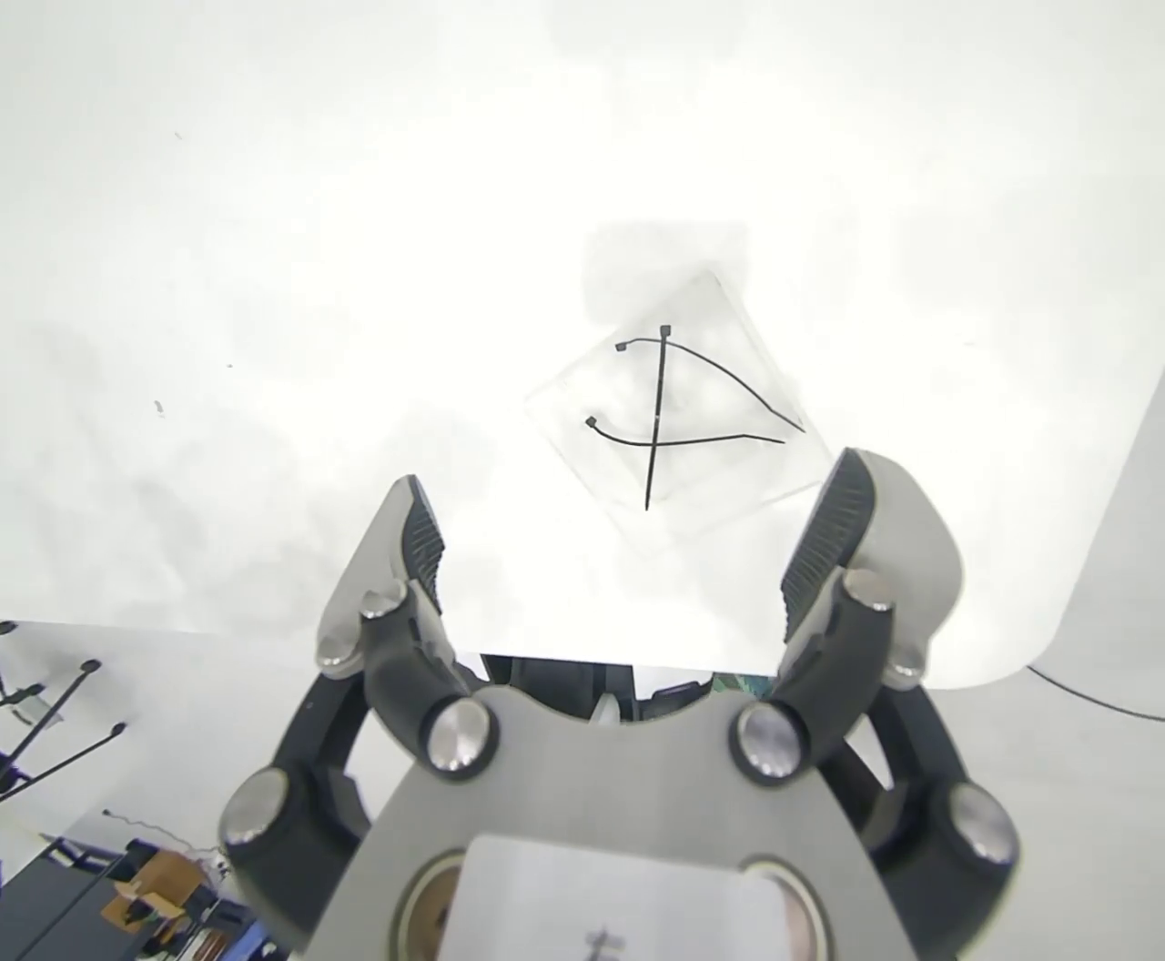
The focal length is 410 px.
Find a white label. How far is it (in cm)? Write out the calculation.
Location: (528, 899)
Edge pixels: (455, 898), (782, 898)
Size in pixels = 782 - 455 = 327 px
Physical size ~ 3.7 cm
Depth = focal length * physical size / size in pixels = 410 * 3.7 / 327 = 4.6 cm
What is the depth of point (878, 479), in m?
0.088
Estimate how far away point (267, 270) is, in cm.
21.0
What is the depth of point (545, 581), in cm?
26.5
